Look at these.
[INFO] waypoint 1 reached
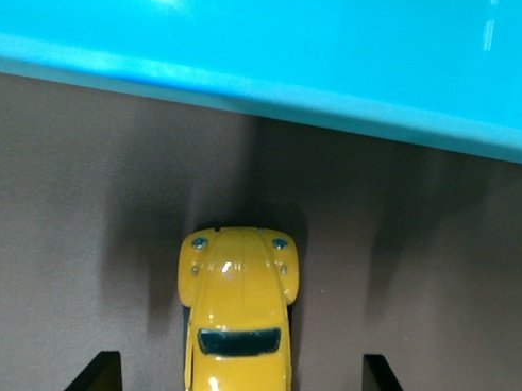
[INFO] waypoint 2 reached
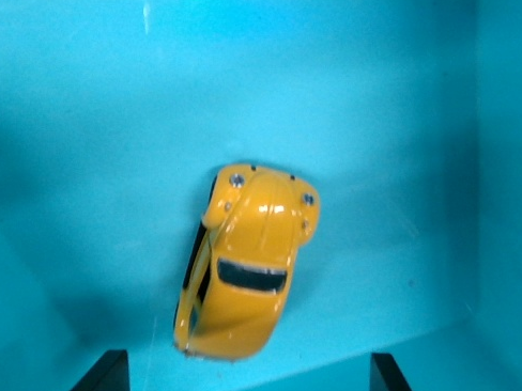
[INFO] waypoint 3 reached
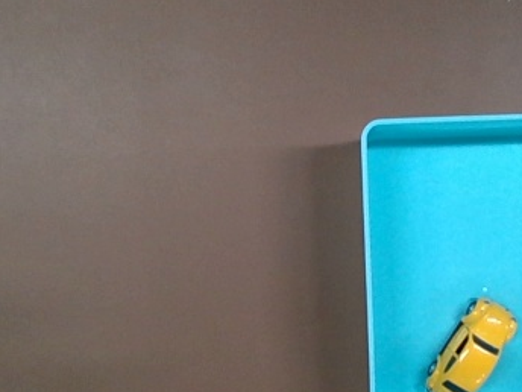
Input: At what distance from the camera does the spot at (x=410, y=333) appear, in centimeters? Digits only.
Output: 55.0
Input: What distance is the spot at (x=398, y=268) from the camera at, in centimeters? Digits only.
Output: 54.7
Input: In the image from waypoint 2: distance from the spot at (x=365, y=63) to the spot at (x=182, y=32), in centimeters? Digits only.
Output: 7.5
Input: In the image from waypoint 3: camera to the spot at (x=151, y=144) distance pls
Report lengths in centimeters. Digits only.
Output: 56.1
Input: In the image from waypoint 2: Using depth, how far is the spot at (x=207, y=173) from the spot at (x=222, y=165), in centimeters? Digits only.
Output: 0.8
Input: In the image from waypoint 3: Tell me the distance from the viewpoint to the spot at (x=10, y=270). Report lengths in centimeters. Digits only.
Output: 57.8
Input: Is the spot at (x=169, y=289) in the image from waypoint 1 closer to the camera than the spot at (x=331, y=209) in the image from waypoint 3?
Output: Yes.
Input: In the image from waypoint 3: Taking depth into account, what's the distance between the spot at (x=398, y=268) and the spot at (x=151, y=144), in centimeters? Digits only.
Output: 25.7
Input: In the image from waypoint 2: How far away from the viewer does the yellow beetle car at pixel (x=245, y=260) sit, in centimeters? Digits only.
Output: 17.7
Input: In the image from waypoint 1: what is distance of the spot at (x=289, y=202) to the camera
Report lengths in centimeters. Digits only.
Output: 17.7
